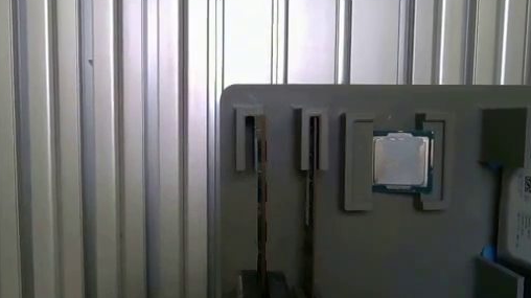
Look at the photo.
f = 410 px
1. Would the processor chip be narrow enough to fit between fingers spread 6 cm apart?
yes
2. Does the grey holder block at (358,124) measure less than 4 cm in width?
yes
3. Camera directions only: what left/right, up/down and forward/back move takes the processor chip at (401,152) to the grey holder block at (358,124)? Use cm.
2.7 to the left, then 1.6 up, then 0.2 back
